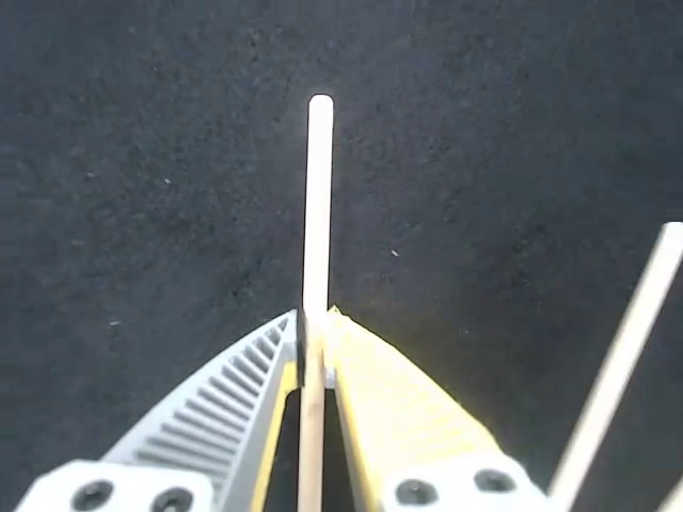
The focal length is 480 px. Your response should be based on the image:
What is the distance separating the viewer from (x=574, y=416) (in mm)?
145

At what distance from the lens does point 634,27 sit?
14.6cm

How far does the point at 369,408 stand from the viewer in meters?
0.094

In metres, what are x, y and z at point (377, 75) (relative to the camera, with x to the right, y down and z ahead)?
(0.013, -0.048, 0.133)

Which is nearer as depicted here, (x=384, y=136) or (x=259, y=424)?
(x=259, y=424)

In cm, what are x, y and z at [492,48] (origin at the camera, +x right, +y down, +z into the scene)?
(4.6, -5.7, 13.9)

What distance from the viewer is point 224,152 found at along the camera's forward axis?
0.419 ft

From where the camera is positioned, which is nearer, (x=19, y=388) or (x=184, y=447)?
(x=184, y=447)

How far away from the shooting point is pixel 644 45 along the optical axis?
0.481 feet

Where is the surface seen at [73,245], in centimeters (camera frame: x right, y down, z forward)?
(-6.5, -0.1, 12.2)

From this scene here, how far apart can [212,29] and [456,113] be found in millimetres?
70

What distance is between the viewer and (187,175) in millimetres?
126

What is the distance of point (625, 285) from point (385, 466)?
0.108m

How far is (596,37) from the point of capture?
14.4 centimetres

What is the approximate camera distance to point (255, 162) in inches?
5.08

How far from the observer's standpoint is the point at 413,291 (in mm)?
137

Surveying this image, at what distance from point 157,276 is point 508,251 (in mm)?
98

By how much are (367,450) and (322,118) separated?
0.085 metres

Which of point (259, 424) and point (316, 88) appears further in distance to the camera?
point (316, 88)
